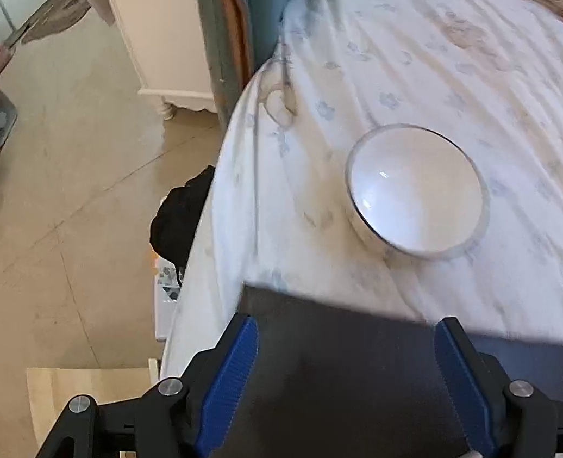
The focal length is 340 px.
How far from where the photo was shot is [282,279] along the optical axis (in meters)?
0.256

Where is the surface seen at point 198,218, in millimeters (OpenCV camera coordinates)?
(-123, -15, 483)

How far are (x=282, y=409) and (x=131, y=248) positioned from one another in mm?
667

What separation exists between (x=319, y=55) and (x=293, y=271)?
23.3 centimetres

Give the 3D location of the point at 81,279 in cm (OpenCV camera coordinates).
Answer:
(-52.0, 12.3, 74.4)

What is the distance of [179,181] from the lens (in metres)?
0.828

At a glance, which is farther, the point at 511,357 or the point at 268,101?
the point at 268,101

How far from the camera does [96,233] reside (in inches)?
31.03

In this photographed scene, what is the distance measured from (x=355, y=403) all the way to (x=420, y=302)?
0.096m

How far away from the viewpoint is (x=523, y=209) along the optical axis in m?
0.278

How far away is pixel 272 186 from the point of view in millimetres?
280

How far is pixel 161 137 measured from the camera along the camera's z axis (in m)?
0.885

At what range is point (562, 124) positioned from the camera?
12.33 inches

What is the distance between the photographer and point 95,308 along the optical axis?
2.347 ft

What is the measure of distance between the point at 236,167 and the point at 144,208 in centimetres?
60.2

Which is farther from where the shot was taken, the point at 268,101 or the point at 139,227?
the point at 139,227

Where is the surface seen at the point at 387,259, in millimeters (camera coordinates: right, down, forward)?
(85, 24, 259)

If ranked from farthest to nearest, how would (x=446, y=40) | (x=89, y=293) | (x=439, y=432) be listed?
1. (x=89, y=293)
2. (x=446, y=40)
3. (x=439, y=432)

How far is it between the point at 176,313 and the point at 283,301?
0.096 metres

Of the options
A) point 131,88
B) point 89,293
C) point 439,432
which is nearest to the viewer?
point 439,432

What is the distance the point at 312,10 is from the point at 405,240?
325mm

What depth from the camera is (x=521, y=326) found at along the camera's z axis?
0.765ft

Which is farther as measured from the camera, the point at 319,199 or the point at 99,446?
the point at 319,199
